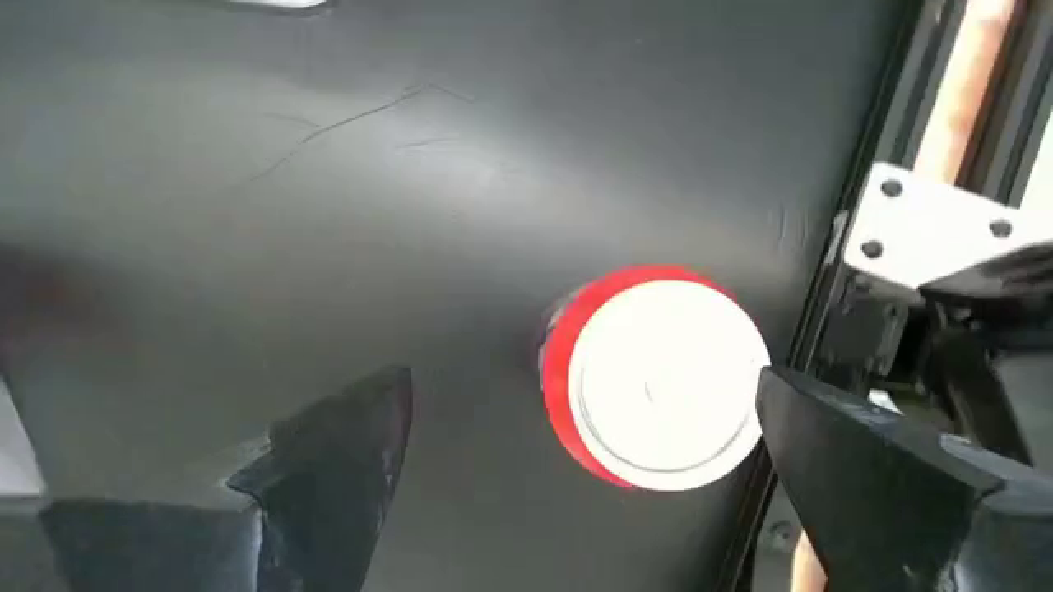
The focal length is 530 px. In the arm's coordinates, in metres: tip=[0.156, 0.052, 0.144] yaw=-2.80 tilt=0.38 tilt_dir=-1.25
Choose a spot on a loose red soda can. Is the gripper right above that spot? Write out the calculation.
Loose red soda can: at (654, 403)
Spot straight below the gripper: (577, 378)
Offset right in the picture ≈ 0.018 m
Offset up in the picture ≈ -0.005 m
Picture right, in the arm's axes = (cos(yaw), sin(yaw)) = (cos(-2.80), sin(-2.80)) = (-0.942, -0.335)
Picture up, in the arm's axes = (-sin(yaw), cos(yaw)) = (0.335, -0.942)
Move = offset right × picture right + offset up × picture up = 0.018 × (-0.942, -0.335) + (-0.005) × (0.335, -0.942) = (-0.019, -0.001) m
New position = tip + move = (0.156, 0.052) + (-0.019, -0.001) = (0.137, 0.051) m
Distance to move = √((-0.019)² + (-0.001)²) = 0.019 m
Lined up (within 0.02 m)? 0.019 < 0.02, so yes
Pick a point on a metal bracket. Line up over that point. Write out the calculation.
Metal bracket: at (930, 214)
Spot straight below the gripper: (577, 378)
Offset right in the picture ≈ 0.170 m
Offset up in the picture ≈ 0.060 m
Picture right, in the arm's axes = (cos(yaw), sin(yaw)) = (cos(-2.80), sin(-2.80)) = (-0.942, -0.335)
Picture up, in the arm's axes = (-sin(yaw), cos(yaw)) = (0.335, -0.942)
Move = offset right × picture right + offset up × picture up = 0.170 × (-0.942, -0.335) + 0.060 × (0.335, -0.942) = (-0.140, -0.113) m
New position = tip + move = (0.156, 0.052) + (-0.140, -0.113) = (0.016, -0.061) m
Distance to move = √((-0.140)² + (-0.113)²) = 0.180 m
Lined up before the move (within 0.02 m)? 0.180 ≥ 0.02, so no
